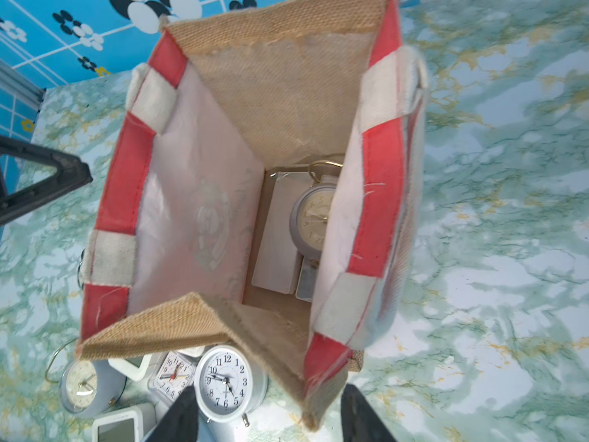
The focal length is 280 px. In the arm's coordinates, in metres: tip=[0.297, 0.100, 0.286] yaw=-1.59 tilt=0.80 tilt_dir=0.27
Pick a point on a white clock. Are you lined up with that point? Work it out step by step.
White clock: at (230, 379)
Where the gripper would land if it went straight down: (283, 384)
Error right in the image ≈ -0.108 m
Error up in the image ≈ -0.027 m
Image right, in the arm's axes = (cos(yaw), sin(yaw)) = (cos(-1.59), sin(-1.59)) = (-0.019, -1.000)
Image up, in the arm's axes = (-sin(yaw), cos(yaw)) = (1.000, -0.019)
Move = error right × image right + error up × image up = -0.108 × (-0.019, -1.000) + (-0.027) × (1.000, -0.019) = (-0.025, 0.109) m
Target = tip + move = (0.297, 0.100) + (-0.025, 0.109) = (0.272, 0.209) m
Length of the move = √((-0.025)² + 0.109²) = 0.112 m
Lined up (within 0.02 m)? 0.112 ≥ 0.02, so no
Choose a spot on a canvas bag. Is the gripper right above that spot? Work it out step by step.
Canvas bag: at (260, 88)
Where the gripper would land if it went straight down: (283, 384)
Error right in the image ≈ -0.031 m
Error up in the image ≈ 0.226 m
Image right, in the arm's axes = (cos(yaw), sin(yaw)) = (cos(-1.59), sin(-1.59)) = (-0.019, -1.000)
Image up, in the arm's axes = (-sin(yaw), cos(yaw)) = (1.000, -0.019)
Move = error right × image right + error up × image up = -0.031 × (-0.019, -1.000) + 0.226 × (1.000, -0.019) = (0.227, 0.027) m
Target = tip + move = (0.297, 0.100) + (0.227, 0.027) = (0.524, 0.127) m
Length of the move = √(0.227² + 0.027²) = 0.229 m
Lined up (within 0.02 m)? 0.229 ≥ 0.02, so no
